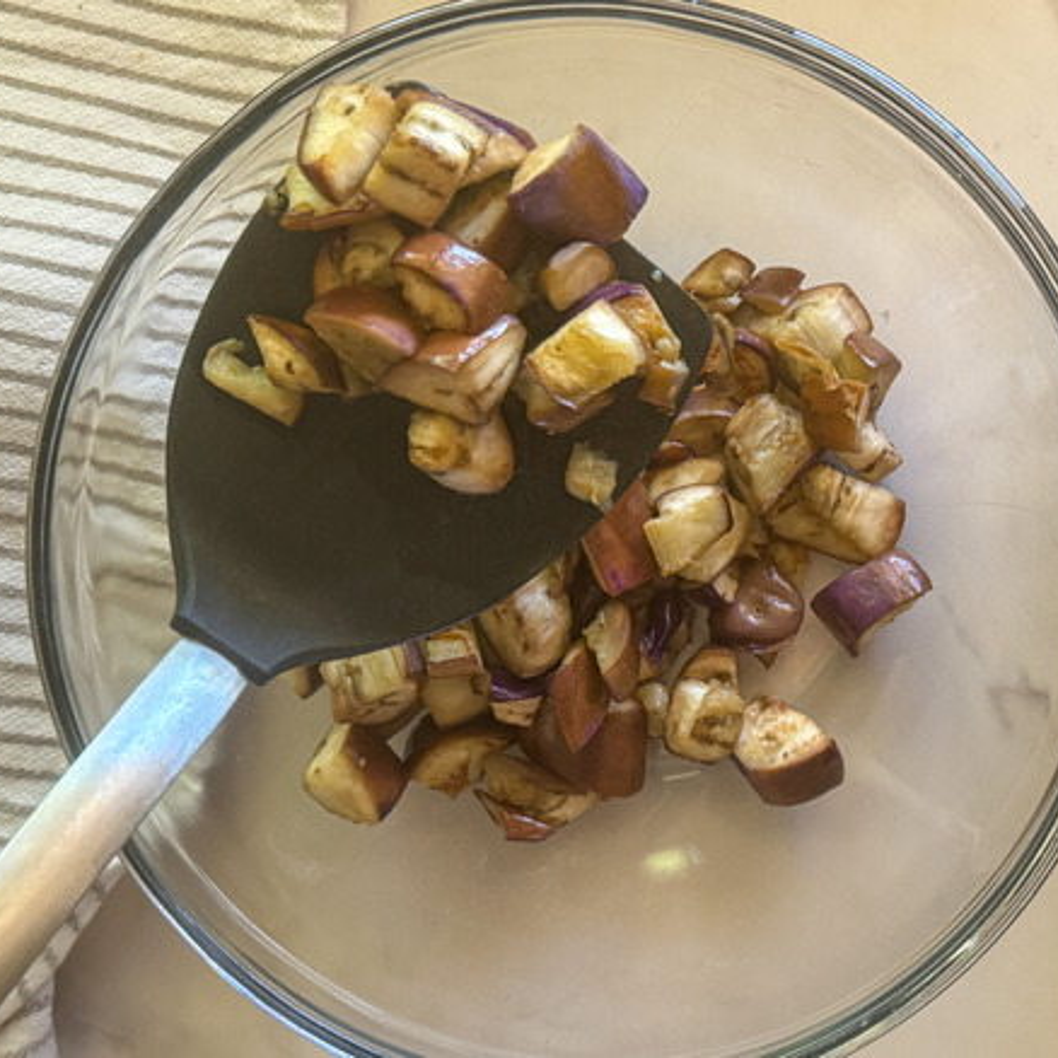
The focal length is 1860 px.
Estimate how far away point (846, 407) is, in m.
0.381
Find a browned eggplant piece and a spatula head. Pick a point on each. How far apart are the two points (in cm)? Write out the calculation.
Browned eggplant piece: pixel (578, 189), depth ≈ 35.7 cm
Spatula head: pixel (356, 491), depth ≈ 37.2 cm
Offset in the image plane ≈ 7.4 cm
Depth offset = 37.2 - 35.7 = 1.5 cm
Straight-line distance = √(offset in the image plane² + depth offset²) = √(7.4² + 1.5²) = 7.6 cm
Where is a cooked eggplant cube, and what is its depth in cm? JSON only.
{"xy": [460, 370], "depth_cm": 34.8}
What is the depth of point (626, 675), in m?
0.390
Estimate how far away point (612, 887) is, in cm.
41.6
